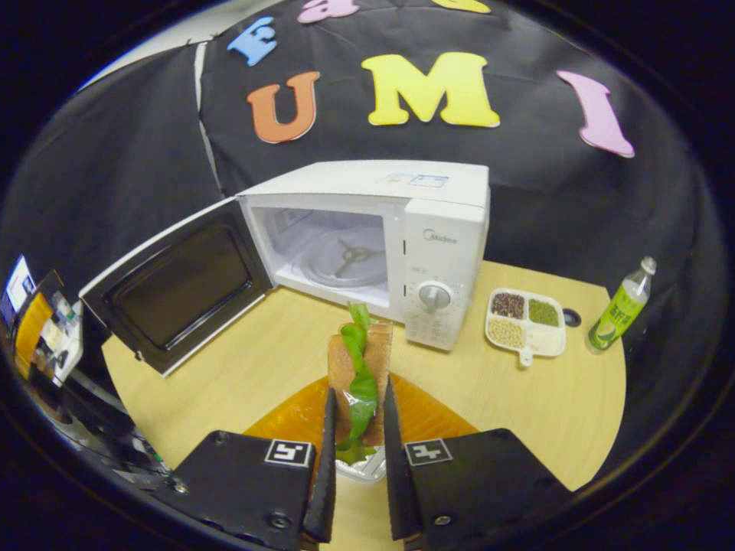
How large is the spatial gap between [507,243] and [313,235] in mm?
534

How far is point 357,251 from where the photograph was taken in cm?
56.2

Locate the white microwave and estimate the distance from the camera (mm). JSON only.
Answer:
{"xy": [445, 229], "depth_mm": 240}

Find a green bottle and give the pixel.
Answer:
[617, 306]

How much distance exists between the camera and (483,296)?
47.4 cm

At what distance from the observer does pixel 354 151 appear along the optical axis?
24.77 inches

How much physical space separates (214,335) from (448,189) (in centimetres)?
53.6

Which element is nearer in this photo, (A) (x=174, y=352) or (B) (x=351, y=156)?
(A) (x=174, y=352)

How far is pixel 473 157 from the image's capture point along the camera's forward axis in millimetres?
513

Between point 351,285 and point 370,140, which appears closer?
point 351,285

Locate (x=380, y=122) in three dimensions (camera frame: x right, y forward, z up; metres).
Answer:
(0.043, 0.548, 0.472)

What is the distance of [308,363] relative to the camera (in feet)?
1.253

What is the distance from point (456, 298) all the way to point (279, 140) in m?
0.740

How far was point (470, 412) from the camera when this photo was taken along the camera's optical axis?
0.905 feet

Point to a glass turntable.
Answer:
[341, 260]

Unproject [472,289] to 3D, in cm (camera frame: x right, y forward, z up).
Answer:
(15.0, 32.7, -2.2)

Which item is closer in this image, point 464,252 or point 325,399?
point 325,399

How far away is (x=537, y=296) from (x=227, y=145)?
3.441 ft

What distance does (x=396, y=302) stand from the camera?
390 mm

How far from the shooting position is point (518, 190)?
0.502 m
